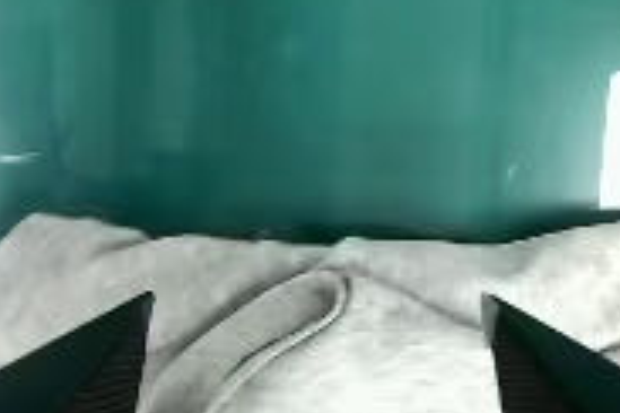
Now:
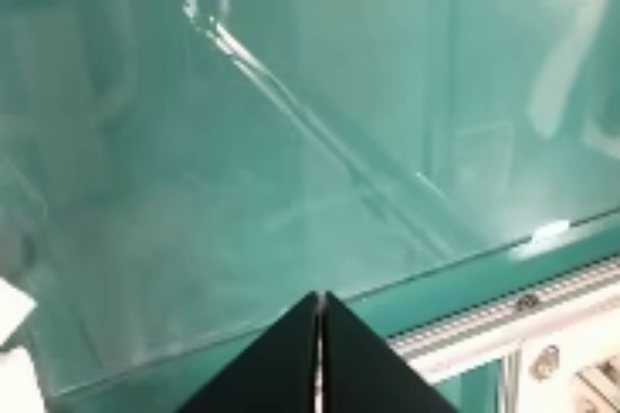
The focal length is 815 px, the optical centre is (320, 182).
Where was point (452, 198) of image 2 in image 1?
out of view
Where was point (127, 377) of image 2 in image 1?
out of view
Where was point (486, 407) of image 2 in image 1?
out of view
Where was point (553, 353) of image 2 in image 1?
out of view
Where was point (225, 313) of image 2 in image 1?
out of view
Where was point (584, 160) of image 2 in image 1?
out of view
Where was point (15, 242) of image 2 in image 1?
out of view
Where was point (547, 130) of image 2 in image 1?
out of view
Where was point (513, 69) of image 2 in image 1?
out of view
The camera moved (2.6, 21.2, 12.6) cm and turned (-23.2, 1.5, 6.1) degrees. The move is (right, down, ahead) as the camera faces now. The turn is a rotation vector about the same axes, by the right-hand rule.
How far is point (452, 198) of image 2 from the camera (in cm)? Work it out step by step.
Same point in image 1: out of view, so can't triangulate
Estimated depth: about 36.7 cm
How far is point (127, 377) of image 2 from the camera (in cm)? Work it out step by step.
Same point in image 1: out of view, so can't triangulate
Estimated depth: about 34.1 cm
